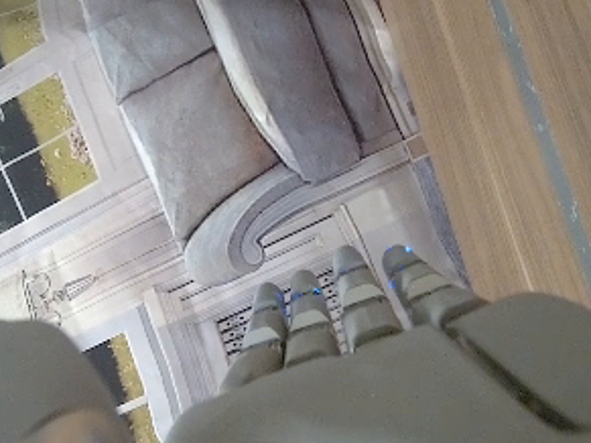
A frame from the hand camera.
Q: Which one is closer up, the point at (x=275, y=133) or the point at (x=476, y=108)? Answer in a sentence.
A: The nearer to the camera, of the point at (x=275, y=133) and the point at (x=476, y=108), is the point at (x=476, y=108).
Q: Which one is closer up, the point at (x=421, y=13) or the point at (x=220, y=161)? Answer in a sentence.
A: The nearer to the camera, of the point at (x=421, y=13) and the point at (x=220, y=161), is the point at (x=421, y=13).
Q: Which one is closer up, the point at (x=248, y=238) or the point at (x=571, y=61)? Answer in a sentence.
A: The nearer to the camera, of the point at (x=248, y=238) and the point at (x=571, y=61), is the point at (x=571, y=61).
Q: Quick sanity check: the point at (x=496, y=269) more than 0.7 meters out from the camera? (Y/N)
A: N
